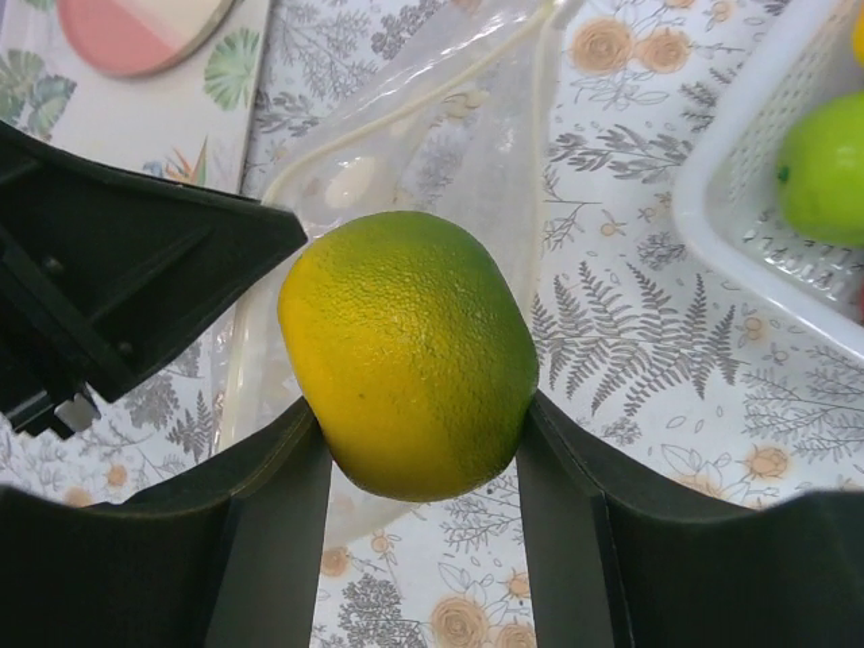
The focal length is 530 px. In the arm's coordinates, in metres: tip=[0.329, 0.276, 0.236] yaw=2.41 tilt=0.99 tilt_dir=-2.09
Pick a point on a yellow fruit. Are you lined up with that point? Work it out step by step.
Yellow fruit: at (409, 343)
Where the gripper would land, going straight down: (427, 398)
Gap right in the image: about 0.010 m (measured parallel to the ground, though from here the point appears left of the landing spot)
Gap up in the image: about 0.013 m
Image right, in the arm's axes = (cos(yaw), sin(yaw)) = (cos(2.41), sin(2.41)) = (-0.744, 0.668)
Image up, in the arm's axes = (-sin(yaw), cos(yaw)) = (-0.668, -0.744)
Move = gap right * image right + gap up * image up = 0.010 * (-0.744, 0.668) + 0.013 * (-0.668, -0.744) = (-0.016, -0.003) m
New position = tip + move = (0.329, 0.276) + (-0.016, -0.003) = (0.313, 0.273) m
Distance to move = sqrt((-0.016)^2 + (-0.003)^2) = 0.016 m
Lined up (within 0.02 m)? 0.016 < 0.02, so yes
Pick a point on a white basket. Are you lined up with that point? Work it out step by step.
White basket: at (802, 66)
Where the gripper would land, going straight down: (427, 398)
Gap right in the image: about 0.143 m
Gap up in the image: about 0.155 m
Image right, in the arm's axes = (cos(yaw), sin(yaw)) = (cos(2.41), sin(2.41)) = (-0.744, 0.668)
Image up, in the arm's axes = (-sin(yaw), cos(yaw)) = (-0.668, -0.744)
Move = gap right * image right + gap up * image up = 0.143 * (-0.744, 0.668) + 0.155 * (-0.668, -0.744) = (-0.210, -0.020) m
New position = tip + move = (0.329, 0.276) + (-0.210, -0.020) = (0.119, 0.256) m
Distance to move = sqrt((-0.210)^2 + (-0.020)^2) = 0.211 m
Lined up (within 0.02 m)? 0.211 >= 0.02, so no
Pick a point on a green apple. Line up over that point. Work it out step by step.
Green apple: at (820, 161)
Where the gripper would land, going straight down: (427, 398)
Gap right in the image: about 0.151 m
Gap up in the image: about 0.112 m
Image right, in the arm's axes = (cos(yaw), sin(yaw)) = (cos(2.41), sin(2.41)) = (-0.744, 0.668)
Image up, in the arm's axes = (-sin(yaw), cos(yaw)) = (-0.668, -0.744)
Move = gap right * image right + gap up * image up = 0.151 * (-0.744, 0.668) + 0.112 * (-0.668, -0.744) = (-0.187, 0.018) m
New position = tip + move = (0.329, 0.276) + (-0.187, 0.018) = (0.142, 0.294) m
Distance to move = sqrt((-0.187)^2 + 0.018^2) = 0.188 m
Lined up before the move (within 0.02 m)? 0.188 >= 0.02, so no
